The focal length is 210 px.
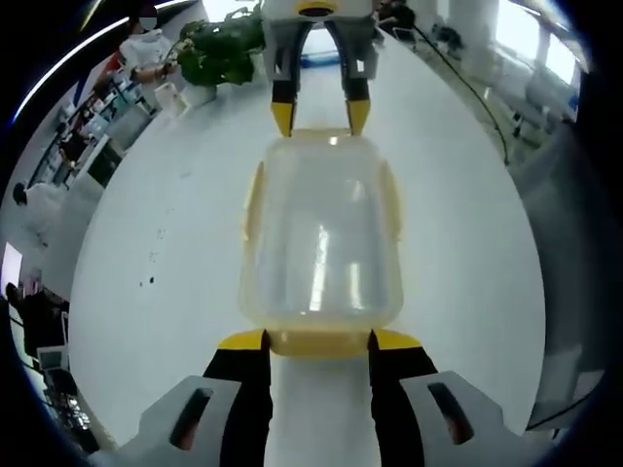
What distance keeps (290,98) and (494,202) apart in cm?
29.5

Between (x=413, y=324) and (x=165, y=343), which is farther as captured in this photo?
(x=165, y=343)

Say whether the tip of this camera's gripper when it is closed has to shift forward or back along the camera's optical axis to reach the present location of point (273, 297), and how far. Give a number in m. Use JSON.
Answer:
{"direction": "forward", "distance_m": 0.052}

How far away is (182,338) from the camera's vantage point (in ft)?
0.650

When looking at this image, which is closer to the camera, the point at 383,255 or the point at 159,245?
the point at 383,255

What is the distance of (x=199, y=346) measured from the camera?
19.2cm

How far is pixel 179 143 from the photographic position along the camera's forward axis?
1.343ft

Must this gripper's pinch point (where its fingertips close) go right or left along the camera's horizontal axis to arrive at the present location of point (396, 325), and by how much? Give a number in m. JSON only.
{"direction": "right", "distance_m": 0.080}

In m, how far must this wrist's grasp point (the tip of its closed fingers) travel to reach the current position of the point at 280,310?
0.057

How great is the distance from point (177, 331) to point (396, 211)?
0.309 m

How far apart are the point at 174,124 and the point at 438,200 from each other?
76.6 centimetres

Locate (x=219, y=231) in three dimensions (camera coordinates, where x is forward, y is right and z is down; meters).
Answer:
(0.258, -0.132, -0.004)

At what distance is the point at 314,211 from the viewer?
0.672ft

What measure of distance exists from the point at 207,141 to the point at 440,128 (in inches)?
18.49

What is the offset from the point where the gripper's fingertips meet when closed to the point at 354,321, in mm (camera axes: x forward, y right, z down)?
(37, 34, 23)

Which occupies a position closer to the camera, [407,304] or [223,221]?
[407,304]

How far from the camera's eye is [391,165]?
0.263 metres

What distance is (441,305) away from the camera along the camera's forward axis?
0.580ft

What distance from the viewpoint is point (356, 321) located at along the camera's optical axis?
0.162m

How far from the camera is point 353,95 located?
0.502 ft

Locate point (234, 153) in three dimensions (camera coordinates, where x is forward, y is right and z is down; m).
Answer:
(0.330, -0.150, -0.145)

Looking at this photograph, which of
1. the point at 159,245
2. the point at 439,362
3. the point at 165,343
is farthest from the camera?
the point at 159,245

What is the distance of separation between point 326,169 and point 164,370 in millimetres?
343

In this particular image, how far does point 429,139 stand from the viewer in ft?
0.914

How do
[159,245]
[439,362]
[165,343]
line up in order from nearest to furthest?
[439,362] → [165,343] → [159,245]

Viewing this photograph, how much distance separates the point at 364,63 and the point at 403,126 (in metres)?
0.203

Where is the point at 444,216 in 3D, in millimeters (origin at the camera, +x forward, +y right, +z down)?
(219, 156, -22)
